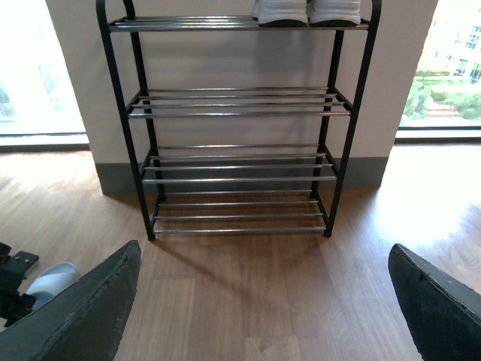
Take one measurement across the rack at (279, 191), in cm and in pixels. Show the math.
Real span ~ 49.2 cm
Opposite edges: (120, 120), (357, 120)
Apparent span = 357 - 120 = 237 px
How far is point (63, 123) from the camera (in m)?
1.307
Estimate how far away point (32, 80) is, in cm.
122.5
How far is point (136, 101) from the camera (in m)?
0.708
